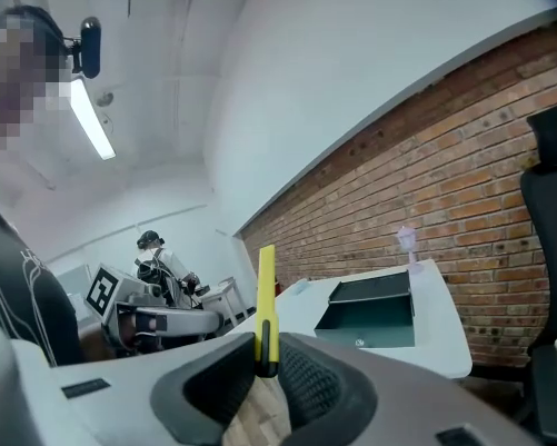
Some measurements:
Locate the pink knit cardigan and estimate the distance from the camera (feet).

no pink knit cardigan in view

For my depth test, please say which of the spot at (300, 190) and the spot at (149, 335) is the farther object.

spot at (300, 190)

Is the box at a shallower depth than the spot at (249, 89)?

yes

